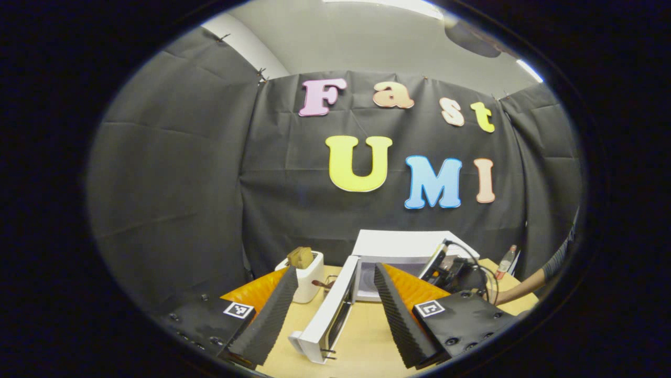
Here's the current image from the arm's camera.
Query: Looking at this photo, what's the depth of pixel (233, 284)? Measure in centimetres.
Result: approx. 68.5 centimeters
Query: Looking at this photo, what's the depth of pixel (369, 275)? Measure in centimetres.
Result: approx. 54.1 centimeters
Query: Looking at this photo, what's the depth of pixel (298, 276)? Measure in centimetres.
Result: approx. 47.7 centimeters
